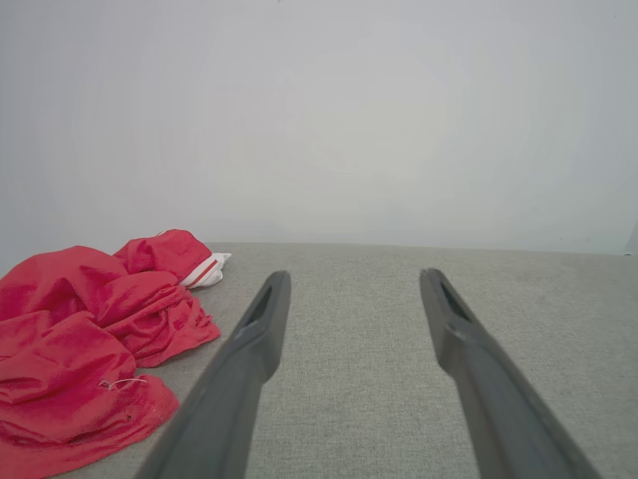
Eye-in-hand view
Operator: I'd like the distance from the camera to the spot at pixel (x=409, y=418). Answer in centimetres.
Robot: 23.5
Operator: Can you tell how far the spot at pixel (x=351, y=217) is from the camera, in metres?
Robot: 0.654
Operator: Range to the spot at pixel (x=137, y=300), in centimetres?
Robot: 30.7
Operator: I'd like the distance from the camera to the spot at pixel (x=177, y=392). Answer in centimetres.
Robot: 26.6
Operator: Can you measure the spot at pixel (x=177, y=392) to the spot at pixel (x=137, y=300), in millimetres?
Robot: 92
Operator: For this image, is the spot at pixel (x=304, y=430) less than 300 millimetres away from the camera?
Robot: yes
